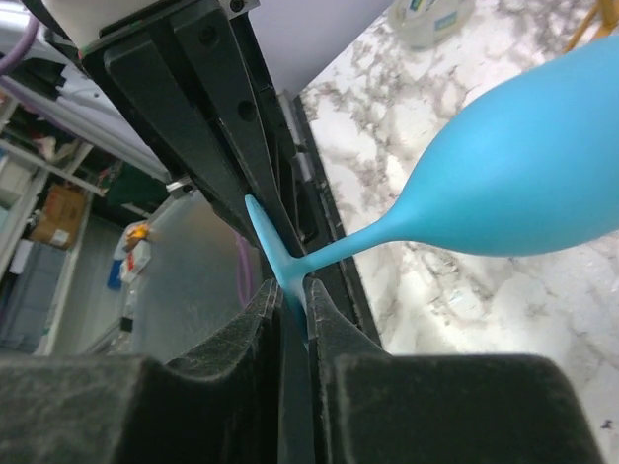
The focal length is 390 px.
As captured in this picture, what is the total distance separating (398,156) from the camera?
0.49 metres

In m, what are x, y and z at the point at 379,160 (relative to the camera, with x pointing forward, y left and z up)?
(0.510, -0.092, 0.094)

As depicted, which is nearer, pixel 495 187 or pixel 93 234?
pixel 495 187

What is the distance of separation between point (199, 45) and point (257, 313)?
0.363ft

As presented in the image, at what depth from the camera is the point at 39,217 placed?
7.133 feet

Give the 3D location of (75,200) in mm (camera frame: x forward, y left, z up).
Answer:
(2421, 1472, 196)

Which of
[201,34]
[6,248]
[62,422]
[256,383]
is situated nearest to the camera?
[62,422]

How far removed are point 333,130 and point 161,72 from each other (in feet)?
1.57

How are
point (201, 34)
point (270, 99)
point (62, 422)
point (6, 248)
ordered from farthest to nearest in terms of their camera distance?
point (6, 248), point (270, 99), point (201, 34), point (62, 422)

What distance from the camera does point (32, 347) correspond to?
179.8 centimetres

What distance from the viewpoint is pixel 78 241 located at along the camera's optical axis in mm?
2277

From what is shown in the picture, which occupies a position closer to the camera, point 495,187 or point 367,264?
point 495,187

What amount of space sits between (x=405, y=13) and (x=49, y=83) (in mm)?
478

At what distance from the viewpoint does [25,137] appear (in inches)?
88.20

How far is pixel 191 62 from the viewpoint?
0.504 feet

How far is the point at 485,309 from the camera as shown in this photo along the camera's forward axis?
337mm

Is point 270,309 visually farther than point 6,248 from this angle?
No

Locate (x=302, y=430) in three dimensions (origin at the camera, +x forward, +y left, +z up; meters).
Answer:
(0.410, 0.007, -0.213)

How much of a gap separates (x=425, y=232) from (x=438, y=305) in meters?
0.24

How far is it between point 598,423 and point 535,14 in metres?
0.42

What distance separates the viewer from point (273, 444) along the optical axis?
0.09 m

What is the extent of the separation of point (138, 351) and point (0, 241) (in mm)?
1865

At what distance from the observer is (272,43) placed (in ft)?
2.34
